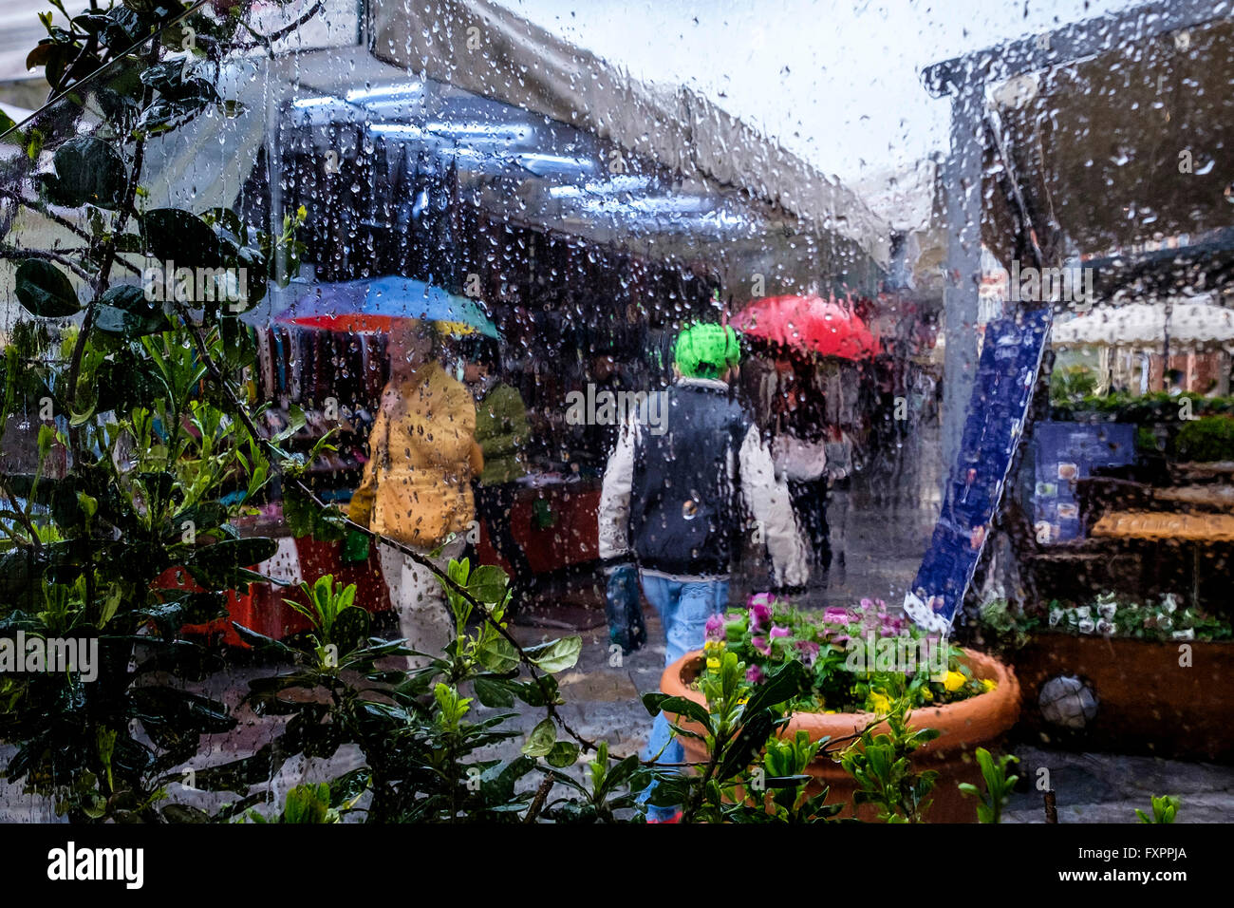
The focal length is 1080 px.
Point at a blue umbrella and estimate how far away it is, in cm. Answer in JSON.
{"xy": [383, 307], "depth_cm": 499.3}
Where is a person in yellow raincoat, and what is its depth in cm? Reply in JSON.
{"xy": [420, 481], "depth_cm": 497.1}
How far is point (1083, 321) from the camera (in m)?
4.668
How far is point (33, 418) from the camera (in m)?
5.464
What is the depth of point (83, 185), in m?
5.075
